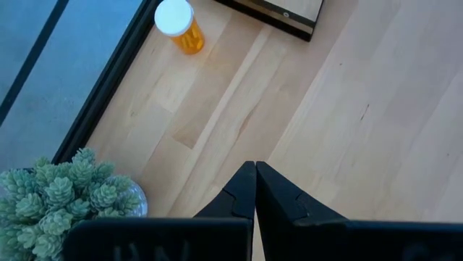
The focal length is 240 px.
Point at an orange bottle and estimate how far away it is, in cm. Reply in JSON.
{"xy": [176, 22], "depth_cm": 26.6}
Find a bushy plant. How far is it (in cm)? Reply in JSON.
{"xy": [63, 194], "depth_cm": 20.8}
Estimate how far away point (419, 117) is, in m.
0.277
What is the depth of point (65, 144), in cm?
33.1
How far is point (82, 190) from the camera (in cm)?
23.0
